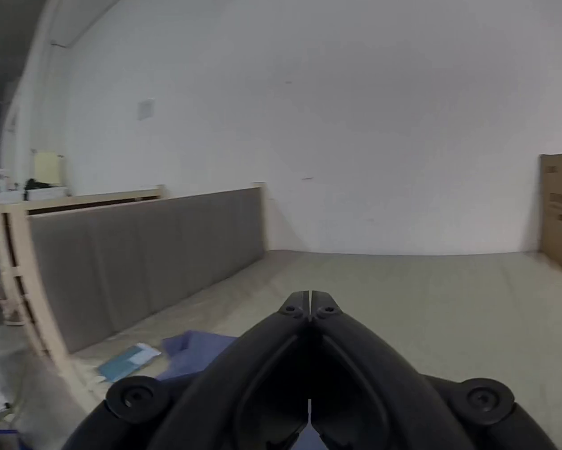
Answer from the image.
what depth is the point at (406, 309) at
(in meters) Just the number. 0.68
the depth at the point at (361, 149)? (in meters) Just the number. 1.17
Could you estimate how far the point at (339, 195) is from the camera? (in meters) Just the number. 1.27
Let me know the depth of the point at (256, 15). (in meters) Just the number. 1.23
How do the point at (337, 238) and the point at (422, 226) compare, which is closer to the camera? point at (422, 226)
